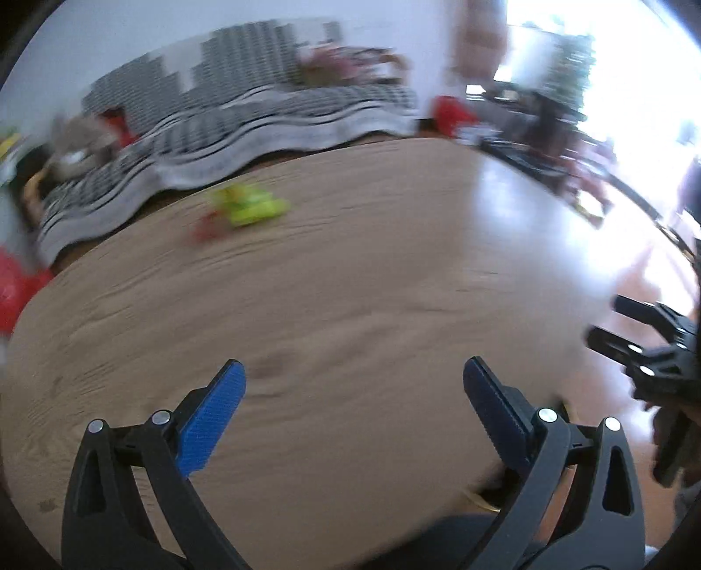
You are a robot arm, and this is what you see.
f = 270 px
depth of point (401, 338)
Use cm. approx. 22.3 cm
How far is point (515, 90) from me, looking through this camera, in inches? approx. 70.7 in
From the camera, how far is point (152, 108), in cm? approx. 79.7 cm
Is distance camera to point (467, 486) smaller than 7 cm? no
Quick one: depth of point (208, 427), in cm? approx. 7.2 cm
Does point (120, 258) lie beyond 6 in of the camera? yes
